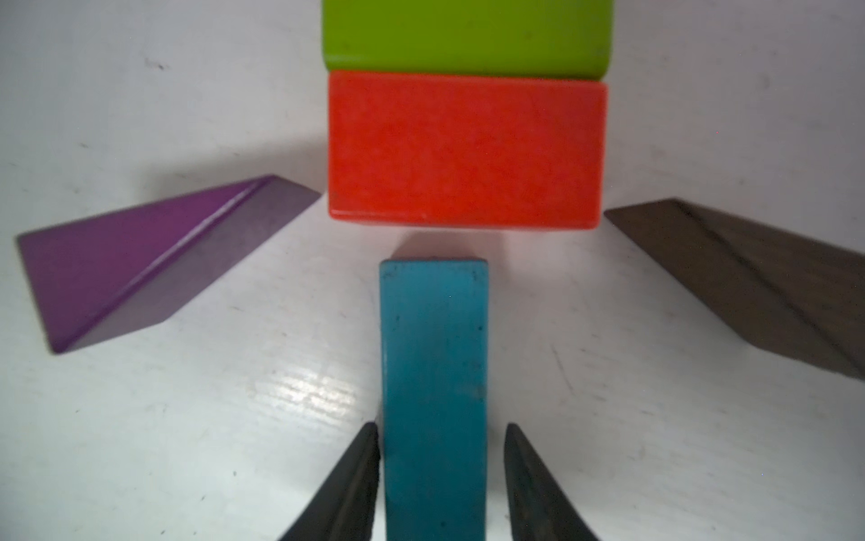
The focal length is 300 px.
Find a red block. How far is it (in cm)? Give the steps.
Location: (454, 151)
Endpoints: (329, 146), (602, 156)
Apparent size = √((602 − 329)² + (156 − 146)²) = 273 px
Real size ≈ 6.0 cm
Distance = focal length × real size ÷ apparent size = 300 × 6.0 ÷ 273 = 6.6 cm
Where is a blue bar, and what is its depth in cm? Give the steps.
Location: (434, 294)
Endpoints: (383, 400), (485, 400)
Apparent size = 485 − 383 = 102 px
Real size ≈ 2.8 cm
Distance = focal length × real size ÷ apparent size = 300 × 2.8 ÷ 102 = 8.2 cm
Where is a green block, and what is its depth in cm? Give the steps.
Location: (518, 38)
Endpoints: (323, 39), (610, 39)
Apparent size = 610 − 323 = 287 px
Real size ≈ 6.0 cm
Distance = focal length × real size ÷ apparent size = 300 × 6.0 ÷ 287 = 6.3 cm
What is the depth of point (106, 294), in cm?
6.9
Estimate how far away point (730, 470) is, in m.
0.104
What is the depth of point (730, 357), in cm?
10.1
